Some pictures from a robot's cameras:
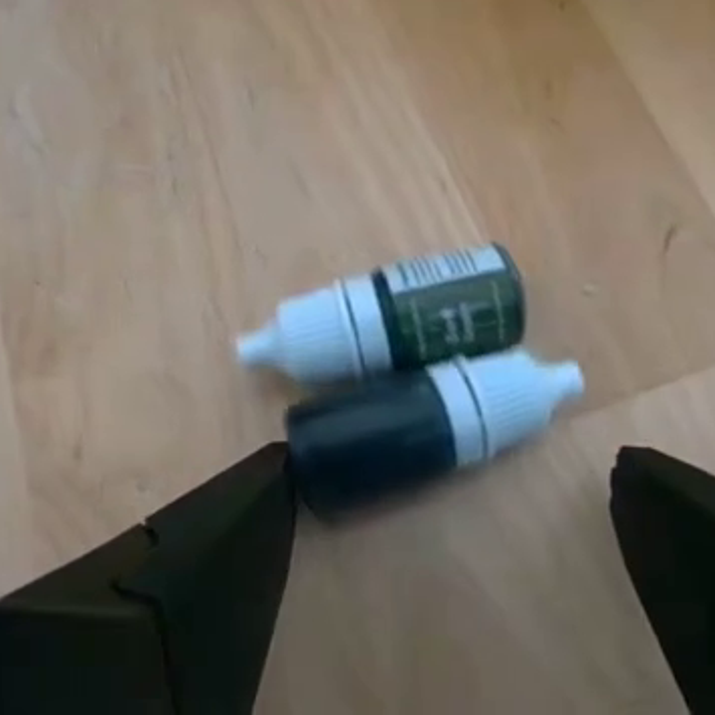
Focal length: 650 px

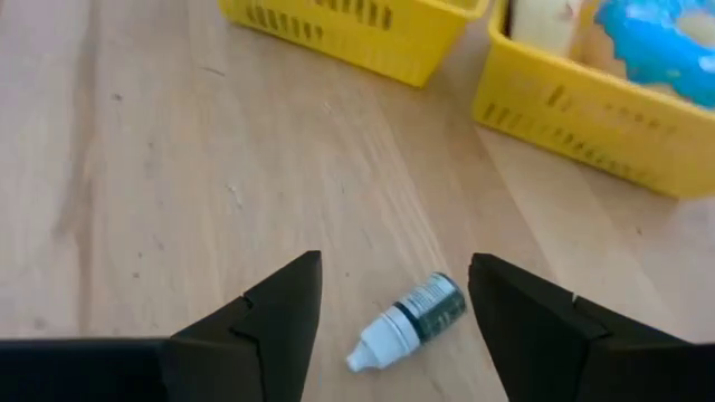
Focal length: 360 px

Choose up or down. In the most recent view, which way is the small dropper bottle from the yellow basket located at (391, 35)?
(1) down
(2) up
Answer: 1
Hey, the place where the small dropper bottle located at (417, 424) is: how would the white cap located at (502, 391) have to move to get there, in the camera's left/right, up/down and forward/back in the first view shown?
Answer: 1.4 cm left, 0.5 cm down and 0.3 cm back
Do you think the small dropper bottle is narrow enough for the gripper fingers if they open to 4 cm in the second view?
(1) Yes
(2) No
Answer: 1
